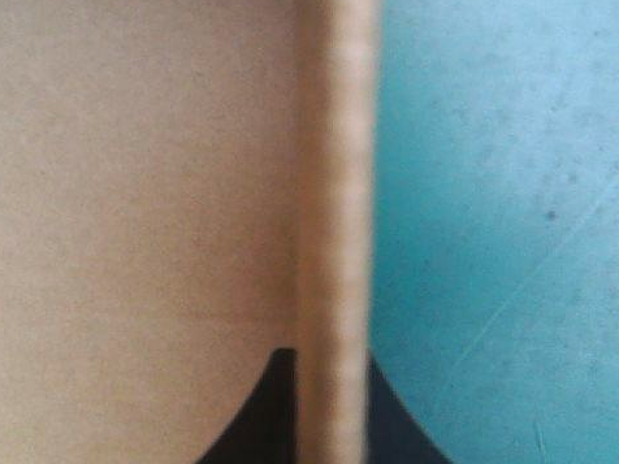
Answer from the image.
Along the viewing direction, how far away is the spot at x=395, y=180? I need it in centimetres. 14.3 cm
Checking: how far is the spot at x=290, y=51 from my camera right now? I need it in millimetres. 137 mm
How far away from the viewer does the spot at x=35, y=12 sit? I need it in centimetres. 14.0 cm
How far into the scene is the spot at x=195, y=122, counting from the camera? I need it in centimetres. 14.2 cm
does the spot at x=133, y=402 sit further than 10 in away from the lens no
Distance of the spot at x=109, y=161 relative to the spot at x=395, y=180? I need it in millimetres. 64 mm
